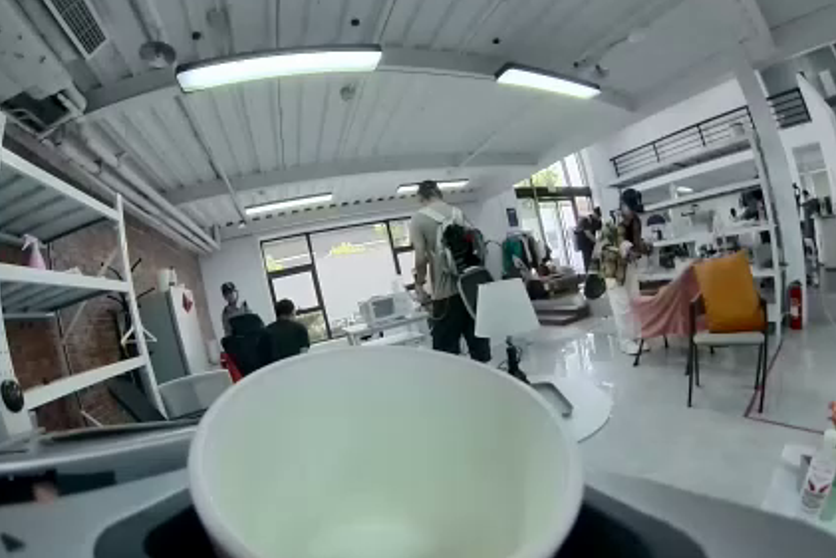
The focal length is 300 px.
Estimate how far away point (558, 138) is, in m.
3.72
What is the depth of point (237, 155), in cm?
282.4
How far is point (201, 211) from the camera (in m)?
3.85
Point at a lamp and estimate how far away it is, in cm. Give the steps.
Position in the image: (505, 312)
Edges: (475, 325), (534, 330)
Apparent size = sqrt((534 - 475)^2 + (330 - 325)^2) = 59 px
Real size: about 18.5 cm
Depth = focal length * real size / apparent size = 300 * 18.5 / 59 = 94.1 cm
